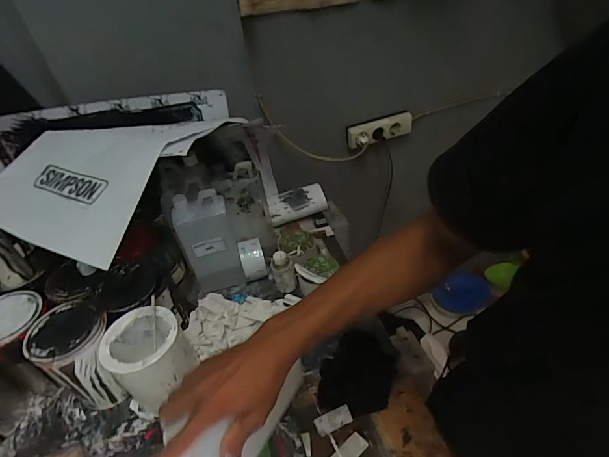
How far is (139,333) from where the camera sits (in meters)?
0.610

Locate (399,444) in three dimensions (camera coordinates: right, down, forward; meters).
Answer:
(0.135, 0.306, 0.520)

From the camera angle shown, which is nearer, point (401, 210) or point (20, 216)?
point (20, 216)

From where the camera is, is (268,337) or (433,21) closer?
(268,337)

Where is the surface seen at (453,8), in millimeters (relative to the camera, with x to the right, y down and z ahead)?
(369, -540, 949)

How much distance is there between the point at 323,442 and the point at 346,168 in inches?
28.57

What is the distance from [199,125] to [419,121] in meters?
0.694

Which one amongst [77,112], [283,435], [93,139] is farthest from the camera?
[77,112]

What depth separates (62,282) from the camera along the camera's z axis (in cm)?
62.4

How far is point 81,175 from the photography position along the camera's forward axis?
566 millimetres

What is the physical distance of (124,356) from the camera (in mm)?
596

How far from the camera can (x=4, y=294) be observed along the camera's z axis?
61.8 centimetres

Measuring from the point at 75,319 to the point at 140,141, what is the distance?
282mm

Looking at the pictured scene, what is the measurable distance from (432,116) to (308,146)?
371 mm

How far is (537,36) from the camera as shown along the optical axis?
1.139m

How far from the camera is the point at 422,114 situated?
3.534ft

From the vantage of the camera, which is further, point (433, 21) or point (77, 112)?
point (433, 21)

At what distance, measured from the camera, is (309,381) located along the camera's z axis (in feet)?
1.957

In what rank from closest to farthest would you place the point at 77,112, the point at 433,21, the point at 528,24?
the point at 77,112 → the point at 433,21 → the point at 528,24

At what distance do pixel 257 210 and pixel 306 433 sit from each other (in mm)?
416

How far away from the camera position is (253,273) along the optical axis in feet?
2.432

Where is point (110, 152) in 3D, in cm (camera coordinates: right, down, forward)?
(-28.8, -11.2, 57.3)

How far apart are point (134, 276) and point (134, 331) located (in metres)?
0.088
